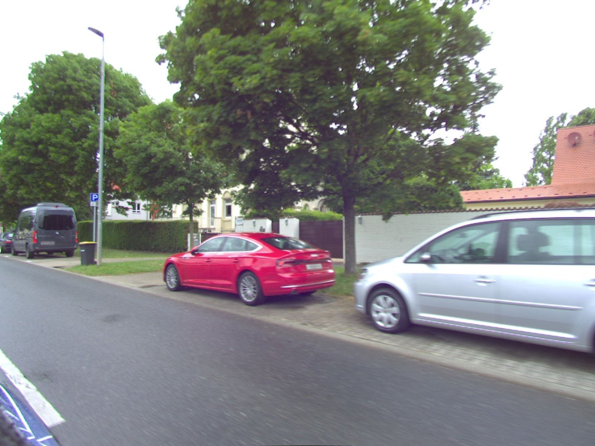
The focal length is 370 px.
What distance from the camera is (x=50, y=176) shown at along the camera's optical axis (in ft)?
71.4

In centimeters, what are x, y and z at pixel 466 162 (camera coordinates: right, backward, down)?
(345, -746, -120)

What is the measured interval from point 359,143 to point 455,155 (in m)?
1.91

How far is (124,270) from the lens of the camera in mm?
13303

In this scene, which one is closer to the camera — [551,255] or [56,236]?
[551,255]

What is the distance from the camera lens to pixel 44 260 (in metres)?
19.1

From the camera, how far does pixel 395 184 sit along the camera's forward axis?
8.95 m

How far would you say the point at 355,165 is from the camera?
34.8 ft

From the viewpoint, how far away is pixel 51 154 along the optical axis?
823 inches

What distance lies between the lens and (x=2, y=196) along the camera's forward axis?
3122 cm

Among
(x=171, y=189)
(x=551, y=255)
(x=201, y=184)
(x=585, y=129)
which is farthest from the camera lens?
(x=585, y=129)

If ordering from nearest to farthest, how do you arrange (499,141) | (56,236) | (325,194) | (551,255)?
(551,255) < (499,141) < (325,194) < (56,236)

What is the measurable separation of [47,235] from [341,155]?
17635mm

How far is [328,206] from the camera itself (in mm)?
10231

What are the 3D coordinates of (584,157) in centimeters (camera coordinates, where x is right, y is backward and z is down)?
(1928, -2434, -429)

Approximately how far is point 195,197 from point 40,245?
9381 mm

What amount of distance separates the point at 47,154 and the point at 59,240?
7.35 meters

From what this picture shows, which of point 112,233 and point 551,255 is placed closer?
point 551,255

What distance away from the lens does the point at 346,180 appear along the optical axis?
354 inches

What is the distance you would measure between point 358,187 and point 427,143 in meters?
2.15

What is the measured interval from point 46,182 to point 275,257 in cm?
2129

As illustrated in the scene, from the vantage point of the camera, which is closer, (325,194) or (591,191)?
(325,194)

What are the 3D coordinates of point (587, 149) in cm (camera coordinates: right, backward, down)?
(1968, -2453, -483)
